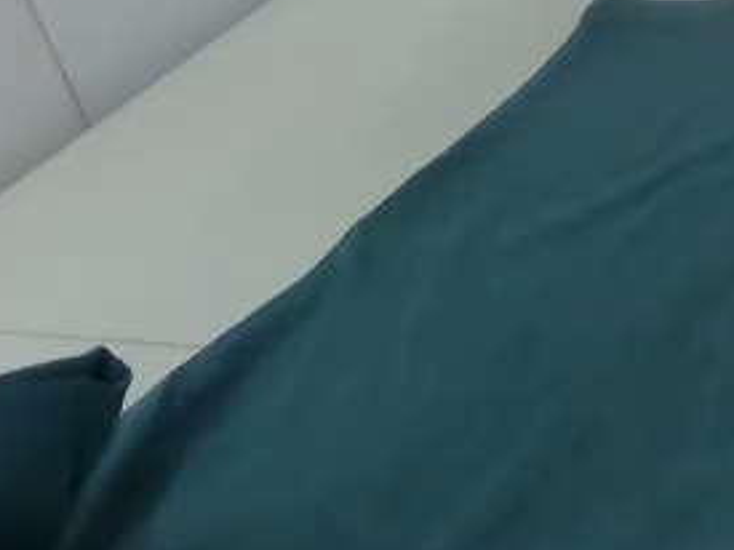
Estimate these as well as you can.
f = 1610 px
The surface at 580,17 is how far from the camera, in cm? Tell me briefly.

The camera sees the surface at 580,17 at a depth of 79.8 cm.

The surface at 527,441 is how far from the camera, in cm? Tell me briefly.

The camera sees the surface at 527,441 at a depth of 47.8 cm.

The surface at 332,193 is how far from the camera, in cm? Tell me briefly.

The camera sees the surface at 332,193 at a depth of 72.0 cm.

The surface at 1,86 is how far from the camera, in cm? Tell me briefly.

The camera sees the surface at 1,86 at a depth of 94.6 cm.

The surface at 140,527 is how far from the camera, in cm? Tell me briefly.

The camera sees the surface at 140,527 at a depth of 51.7 cm.

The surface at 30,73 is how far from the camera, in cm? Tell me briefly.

The camera sees the surface at 30,73 at a depth of 96.1 cm.

